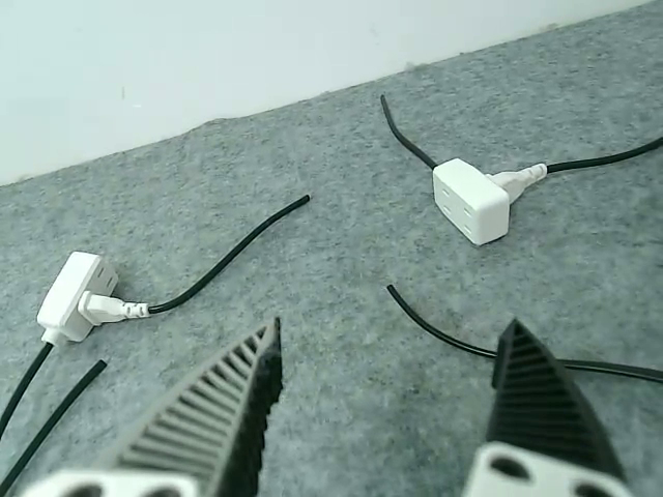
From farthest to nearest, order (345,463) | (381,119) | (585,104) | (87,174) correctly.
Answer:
(87,174) → (381,119) → (585,104) → (345,463)

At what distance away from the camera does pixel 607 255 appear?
23.5cm

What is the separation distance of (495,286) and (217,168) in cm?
23.2

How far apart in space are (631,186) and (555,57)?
15.7 cm

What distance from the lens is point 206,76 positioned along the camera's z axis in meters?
0.392

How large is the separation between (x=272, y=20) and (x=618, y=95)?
258mm

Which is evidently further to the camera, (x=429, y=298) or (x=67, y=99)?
(x=67, y=99)

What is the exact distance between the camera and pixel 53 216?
0.373 m

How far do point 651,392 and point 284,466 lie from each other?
6.02 inches

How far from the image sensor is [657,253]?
22.9 cm

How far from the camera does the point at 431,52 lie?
400 millimetres

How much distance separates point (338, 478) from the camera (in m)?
0.193

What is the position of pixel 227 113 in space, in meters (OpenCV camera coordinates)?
(-0.091, -0.121, 0.417)

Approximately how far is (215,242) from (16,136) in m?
0.238

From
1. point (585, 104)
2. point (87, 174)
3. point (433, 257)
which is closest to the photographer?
point (433, 257)

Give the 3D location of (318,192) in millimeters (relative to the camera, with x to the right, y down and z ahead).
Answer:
(-8, -40, 320)

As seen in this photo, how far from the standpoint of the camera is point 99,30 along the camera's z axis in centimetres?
35.8

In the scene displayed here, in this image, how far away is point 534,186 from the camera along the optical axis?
0.278 m

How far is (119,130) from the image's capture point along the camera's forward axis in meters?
0.415

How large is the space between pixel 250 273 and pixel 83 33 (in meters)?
0.240

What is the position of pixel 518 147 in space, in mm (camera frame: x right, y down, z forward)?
(123, -67, 306)

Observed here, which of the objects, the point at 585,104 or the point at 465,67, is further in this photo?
the point at 465,67
